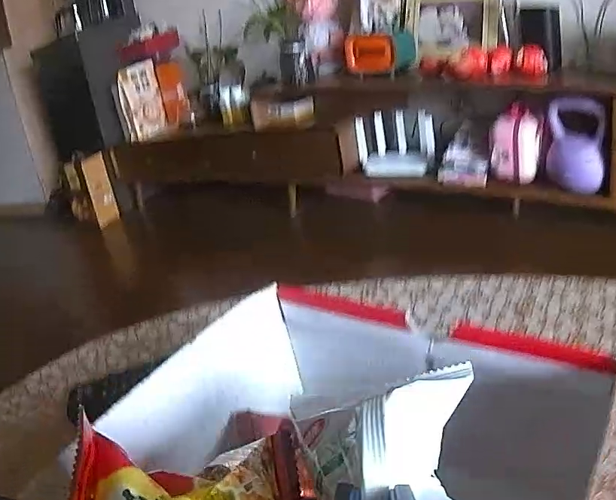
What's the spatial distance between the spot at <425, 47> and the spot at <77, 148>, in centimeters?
around 158.5 centimeters
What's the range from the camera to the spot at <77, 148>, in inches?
around 94.8 inches
